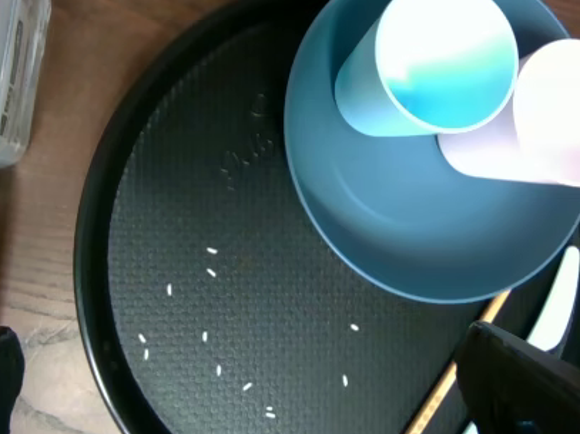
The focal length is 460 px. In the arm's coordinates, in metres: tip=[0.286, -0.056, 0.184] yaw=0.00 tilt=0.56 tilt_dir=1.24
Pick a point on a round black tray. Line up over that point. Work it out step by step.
Round black tray: at (188, 191)
Spot straight below the gripper: (176, 261)
Error right in the image ≈ 0.006 m
Error up in the image ≈ 0.042 m
Image right, in the arm's axes = (cos(yaw), sin(yaw)) = (cos(0.00), sin(0.00)) = (1.000, 0.000)
Image up, in the arm's axes = (-sin(yaw), cos(yaw)) = (0.000, 1.000)
Move = error right × image right + error up × image up = 0.006 × (1.000, 0.000) + 0.042 × (0.000, 1.000) = (0.006, 0.042) m
Target = tip + move = (0.286, -0.056) + (0.006, 0.042) = (0.292, -0.014) m
Length of the move = √(0.006² + 0.042²) = 0.042 m
Lined up before moving (within 0.02 m)? 0.042 ≥ 0.02, so no
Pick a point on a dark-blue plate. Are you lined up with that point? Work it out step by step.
Dark-blue plate: at (442, 234)
Spot straight below the gripper: (176, 261)
Error right in the image ≈ 0.172 m
Error up in the image ≈ 0.017 m
Image right, in the arm's axes = (cos(yaw), sin(yaw)) = (cos(0.00), sin(0.00)) = (1.000, 0.000)
Image up, in the arm's axes = (-sin(yaw), cos(yaw)) = (0.000, 1.000)
Move = error right × image right + error up × image up = 0.172 × (1.000, 0.000) + 0.017 × (0.000, 1.000) = (0.172, 0.017) m
Target = tip + move = (0.286, -0.056) + (0.172, 0.017) = (0.458, -0.039) m
Length of the move = √(0.172² + 0.017²) = 0.173 m
Lined up (within 0.02 m)? 0.173 ≥ 0.02, so no
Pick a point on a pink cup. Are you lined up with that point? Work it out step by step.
Pink cup: at (559, 140)
Spot straight below the gripper: (176, 261)
Error right in the image ≈ 0.186 m
Error up in the image ≈ 0.068 m
Image right, in the arm's axes = (cos(yaw), sin(yaw)) = (cos(0.00), sin(0.00)) = (1.000, 0.000)
Image up, in the arm's axes = (-sin(yaw), cos(yaw)) = (0.000, 1.000)
Move = error right × image right + error up × image up = 0.186 × (1.000, 0.000) + 0.068 × (0.000, 1.000) = (0.186, 0.068) m
Target = tip + move = (0.286, -0.056) + (0.186, 0.068) = (0.472, 0.012) m
Length of the move = √(0.186² + 0.068²) = 0.198 m
Lined up (within 0.02 m)? 0.198 ≥ 0.02, so no
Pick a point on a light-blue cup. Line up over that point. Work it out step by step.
Light-blue cup: at (426, 78)
Spot straight below the gripper: (176, 261)
Error right in the image ≈ 0.137 m
Error up in the image ≈ 0.107 m
Image right, in the arm's axes = (cos(yaw), sin(yaw)) = (cos(0.00), sin(0.00)) = (1.000, 0.000)
Image up, in the arm's axes = (-sin(yaw), cos(yaw)) = (0.000, 1.000)
Move = error right × image right + error up × image up = 0.137 × (1.000, 0.000) + 0.107 × (0.000, 1.000) = (0.137, 0.107) m
Target = tip + move = (0.286, -0.056) + (0.137, 0.107) = (0.423, 0.051) m
Length of the move = √(0.137² + 0.107²) = 0.174 m
Lined up before moving (within 0.02 m)? 0.174 ≥ 0.02, so no
